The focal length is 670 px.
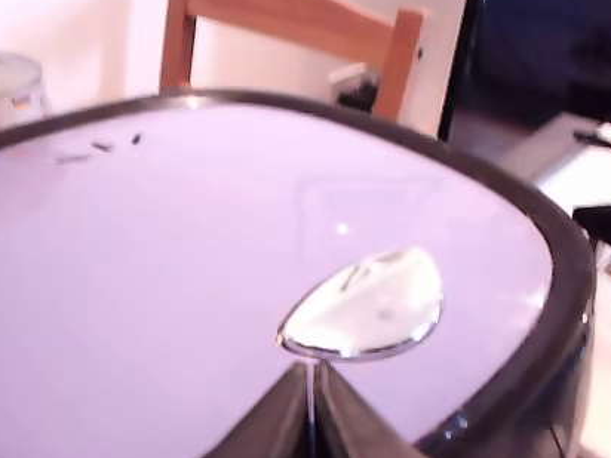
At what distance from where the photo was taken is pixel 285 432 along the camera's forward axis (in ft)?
0.331

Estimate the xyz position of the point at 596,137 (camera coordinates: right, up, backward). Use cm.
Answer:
(78.0, 24.7, -183.5)

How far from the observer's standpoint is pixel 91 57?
830 millimetres

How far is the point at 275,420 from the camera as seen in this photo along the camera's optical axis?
105 millimetres

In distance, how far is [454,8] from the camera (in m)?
1.516

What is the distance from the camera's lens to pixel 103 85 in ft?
2.827

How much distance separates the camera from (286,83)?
1196 millimetres

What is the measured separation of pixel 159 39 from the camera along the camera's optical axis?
35.46 inches

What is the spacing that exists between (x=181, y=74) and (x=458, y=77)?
38.3cm

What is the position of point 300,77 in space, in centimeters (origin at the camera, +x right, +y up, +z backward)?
(-1.0, 27.6, -122.2)

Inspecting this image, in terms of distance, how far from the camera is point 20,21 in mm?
739

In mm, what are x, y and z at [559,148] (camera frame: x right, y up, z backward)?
(651, 206, -1751)

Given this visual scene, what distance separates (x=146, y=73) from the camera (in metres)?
0.907

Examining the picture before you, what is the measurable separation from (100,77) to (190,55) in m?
0.125
